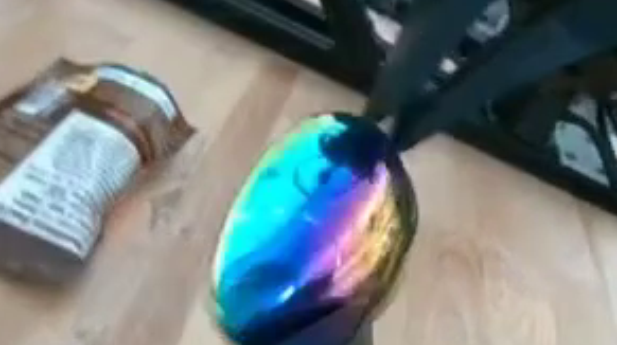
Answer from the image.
<question>distance from camera to point (225, 109)?</question>
<answer>Maybe 42.4 cm.</answer>
<question>distance from camera to point (223, 58)?</question>
<answer>Maybe 47.5 cm.</answer>
<question>distance from camera to point (321, 47)?</question>
<answer>Maybe 50.6 cm.</answer>
<question>distance from camera to point (431, 216)?</question>
<answer>Maybe 41.6 cm.</answer>
<question>distance from camera to point (442, 60)?</question>
<answer>Maybe 18.2 cm.</answer>
<question>distance from camera to point (615, 98)?</question>
<answer>Maybe 23.4 cm.</answer>
